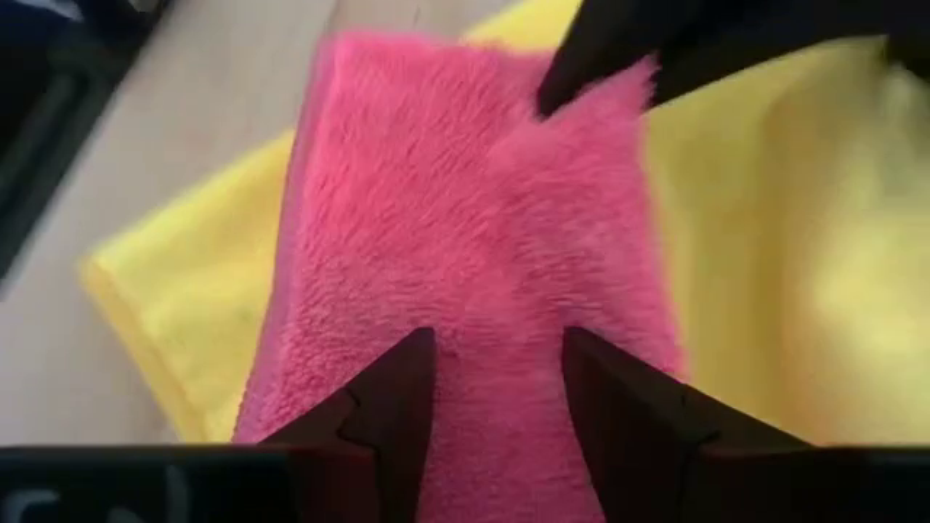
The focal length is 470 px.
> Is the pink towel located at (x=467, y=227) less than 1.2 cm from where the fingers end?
no
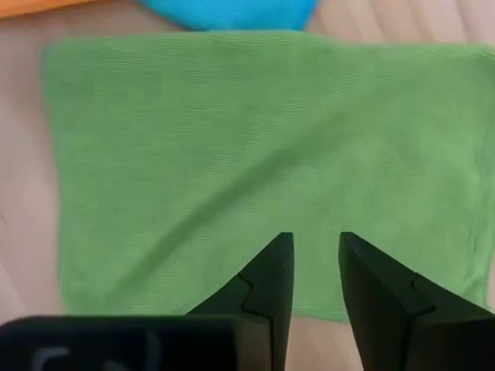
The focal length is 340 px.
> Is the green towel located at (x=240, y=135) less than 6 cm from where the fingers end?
no
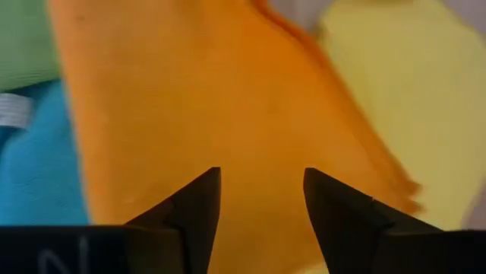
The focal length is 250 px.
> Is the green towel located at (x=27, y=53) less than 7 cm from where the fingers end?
no
